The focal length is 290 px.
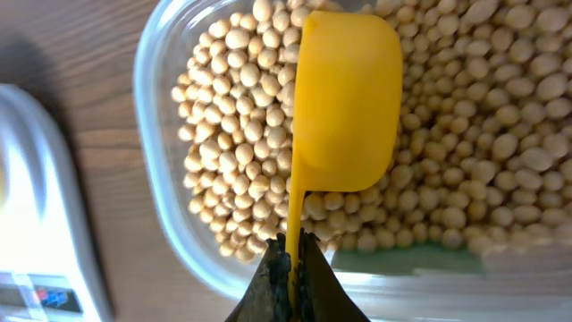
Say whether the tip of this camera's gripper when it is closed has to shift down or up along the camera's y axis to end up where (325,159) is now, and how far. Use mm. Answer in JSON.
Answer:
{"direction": "up", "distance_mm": 35}

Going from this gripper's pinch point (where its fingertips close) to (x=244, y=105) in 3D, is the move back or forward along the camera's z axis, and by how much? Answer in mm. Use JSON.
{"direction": "forward", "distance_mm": 18}

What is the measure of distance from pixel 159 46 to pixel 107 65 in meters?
0.137

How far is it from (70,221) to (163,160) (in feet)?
0.556

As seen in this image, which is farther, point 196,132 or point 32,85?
point 32,85

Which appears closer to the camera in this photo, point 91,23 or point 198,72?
point 198,72

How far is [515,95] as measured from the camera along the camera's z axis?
0.298 feet

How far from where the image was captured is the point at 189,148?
0.391 feet

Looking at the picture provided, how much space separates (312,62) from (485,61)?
5.8cm

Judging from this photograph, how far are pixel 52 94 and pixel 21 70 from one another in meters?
0.042

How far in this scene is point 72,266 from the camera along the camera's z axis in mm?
226

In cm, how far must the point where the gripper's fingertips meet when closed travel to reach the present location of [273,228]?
1.8

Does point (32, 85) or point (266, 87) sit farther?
point (32, 85)

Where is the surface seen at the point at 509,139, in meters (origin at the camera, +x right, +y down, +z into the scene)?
(0.071, -0.006, 0.091)

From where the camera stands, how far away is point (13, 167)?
0.682 feet

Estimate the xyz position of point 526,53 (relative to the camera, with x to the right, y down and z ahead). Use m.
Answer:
(0.075, -0.033, 0.089)

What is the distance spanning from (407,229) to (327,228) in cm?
2.8

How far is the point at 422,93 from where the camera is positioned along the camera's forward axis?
0.338 feet

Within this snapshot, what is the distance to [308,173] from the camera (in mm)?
92

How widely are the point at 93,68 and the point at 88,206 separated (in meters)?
0.112

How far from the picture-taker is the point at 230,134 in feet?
0.382

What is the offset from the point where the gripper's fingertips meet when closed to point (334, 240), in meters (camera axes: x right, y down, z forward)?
(0.020, -0.005, 0.014)

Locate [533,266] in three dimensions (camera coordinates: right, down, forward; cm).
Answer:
(7.4, 3.2, 8.5)

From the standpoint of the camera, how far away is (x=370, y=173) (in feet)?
0.307

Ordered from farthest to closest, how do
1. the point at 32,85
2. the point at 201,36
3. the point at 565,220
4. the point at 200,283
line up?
1. the point at 32,85
2. the point at 200,283
3. the point at 201,36
4. the point at 565,220

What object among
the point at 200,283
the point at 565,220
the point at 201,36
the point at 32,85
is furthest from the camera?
the point at 32,85

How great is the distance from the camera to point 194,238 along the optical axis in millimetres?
113
